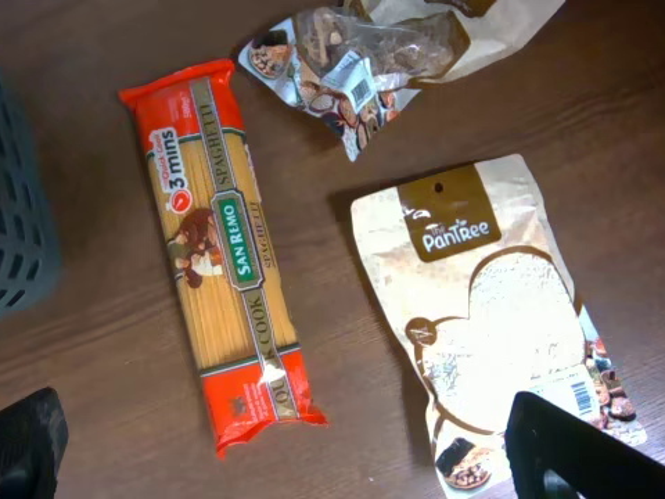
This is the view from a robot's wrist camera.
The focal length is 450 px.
I'm wondering how far the spot at (532, 451) is from the spot at (488, 68).
A. 38.4 cm B. 162.9 cm C. 335.4 cm D. 79.1 cm
A. 38.4 cm
depth of the spot at (532, 451)
A. 2.6 cm B. 4.8 cm C. 8.9 cm
C. 8.9 cm
What's the distance to the spot at (488, 68) from the camera position?
A. 170.0 cm B. 348.2 cm C. 40.5 cm D. 83.0 cm
C. 40.5 cm
I'm trying to tell which is farther from the camera, the spot at (444, 406) or the spot at (629, 75).
A. the spot at (444, 406) B. the spot at (629, 75)
B. the spot at (629, 75)
Tell me how far into the scene the spot at (366, 75) sits, measured from the camera.
A. 36.4 cm B. 20.6 cm
A. 36.4 cm
How far do you reckon the spot at (500, 359) is from the spot at (629, 75)?
A. 26.9 cm B. 51.3 cm C. 14.1 cm
A. 26.9 cm
